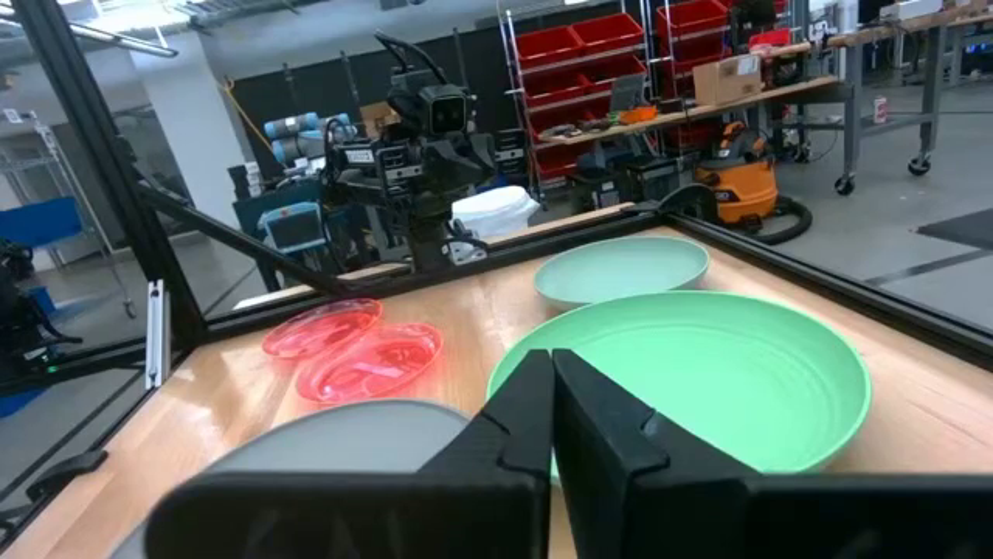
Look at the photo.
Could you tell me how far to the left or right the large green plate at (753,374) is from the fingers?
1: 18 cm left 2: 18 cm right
2
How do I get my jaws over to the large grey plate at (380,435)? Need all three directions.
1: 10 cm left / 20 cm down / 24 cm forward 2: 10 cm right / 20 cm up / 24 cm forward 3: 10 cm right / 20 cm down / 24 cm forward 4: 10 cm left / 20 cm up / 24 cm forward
1
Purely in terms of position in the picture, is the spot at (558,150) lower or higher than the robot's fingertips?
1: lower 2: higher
2
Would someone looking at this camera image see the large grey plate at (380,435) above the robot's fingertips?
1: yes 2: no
2
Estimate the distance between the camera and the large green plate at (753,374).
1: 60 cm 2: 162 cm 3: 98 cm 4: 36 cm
4
